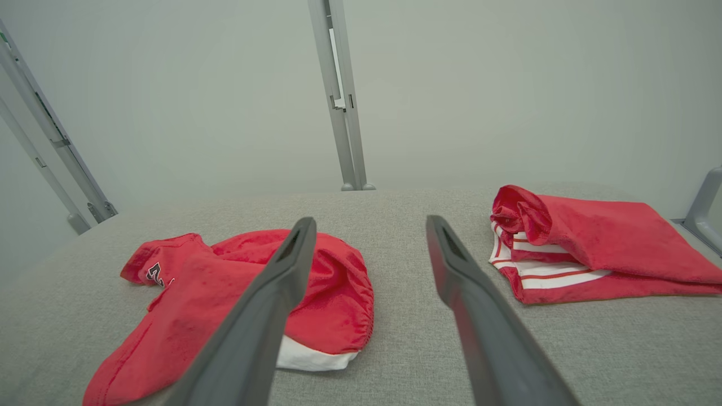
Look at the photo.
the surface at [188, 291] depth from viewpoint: 27.4cm
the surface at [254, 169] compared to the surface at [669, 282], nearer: the surface at [669, 282]
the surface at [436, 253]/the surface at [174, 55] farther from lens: the surface at [174, 55]
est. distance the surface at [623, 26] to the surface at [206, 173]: 118.1cm
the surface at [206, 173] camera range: 93.5cm
